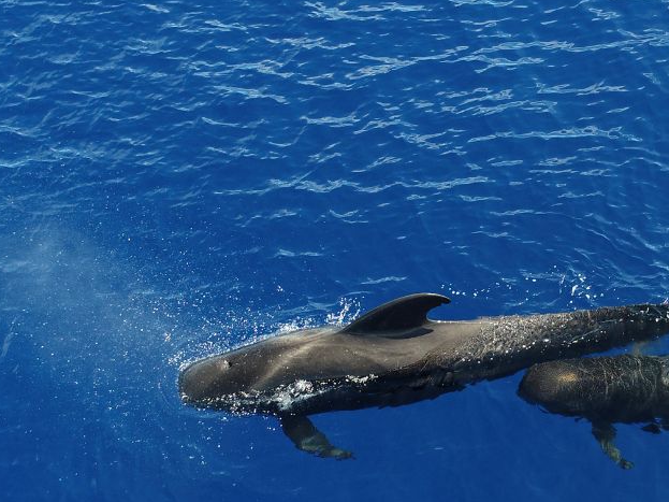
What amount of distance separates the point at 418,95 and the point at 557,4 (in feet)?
21.0

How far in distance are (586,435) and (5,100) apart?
66.0 ft

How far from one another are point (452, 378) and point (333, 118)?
1044 cm

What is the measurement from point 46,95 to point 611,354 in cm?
1880

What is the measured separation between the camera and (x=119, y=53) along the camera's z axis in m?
30.0

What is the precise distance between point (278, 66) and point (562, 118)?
29.3ft

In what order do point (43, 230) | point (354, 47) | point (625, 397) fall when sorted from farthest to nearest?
1. point (354, 47)
2. point (43, 230)
3. point (625, 397)

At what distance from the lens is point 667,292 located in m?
20.9

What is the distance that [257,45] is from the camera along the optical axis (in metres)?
29.7

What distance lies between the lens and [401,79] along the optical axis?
91.2 ft

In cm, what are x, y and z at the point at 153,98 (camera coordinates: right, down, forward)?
(-546, -461, 2826)

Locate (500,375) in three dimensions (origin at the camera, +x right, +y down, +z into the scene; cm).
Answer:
(356, 267, 1931)

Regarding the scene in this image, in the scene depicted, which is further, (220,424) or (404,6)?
(404,6)

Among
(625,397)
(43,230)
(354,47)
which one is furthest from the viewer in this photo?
(354,47)

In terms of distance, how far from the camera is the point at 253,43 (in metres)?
29.8

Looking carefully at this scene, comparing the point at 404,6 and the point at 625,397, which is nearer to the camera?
the point at 625,397

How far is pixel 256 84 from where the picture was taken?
92.8ft

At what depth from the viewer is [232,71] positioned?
28.8 m

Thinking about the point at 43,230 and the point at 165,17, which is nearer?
the point at 43,230

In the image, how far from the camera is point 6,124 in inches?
1099

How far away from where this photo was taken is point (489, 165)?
24.9 metres

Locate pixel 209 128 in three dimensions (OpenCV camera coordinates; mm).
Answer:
(-3609, -3563, 27091)

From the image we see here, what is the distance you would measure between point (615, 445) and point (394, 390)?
4.68 meters
